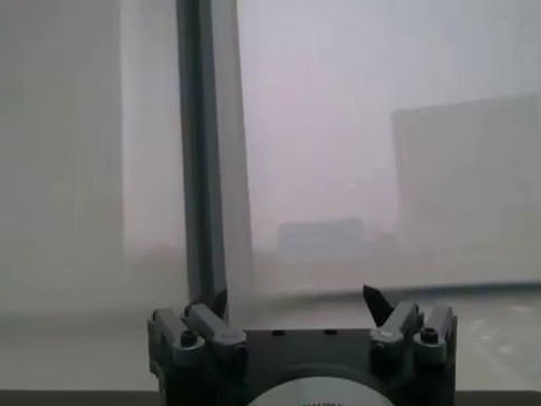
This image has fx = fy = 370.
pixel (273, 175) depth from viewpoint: 91.0cm.
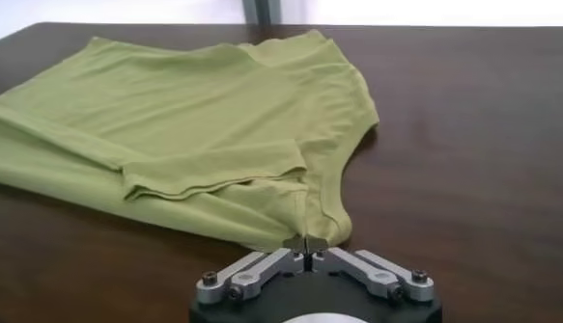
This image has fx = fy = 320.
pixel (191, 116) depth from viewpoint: 41.4cm.
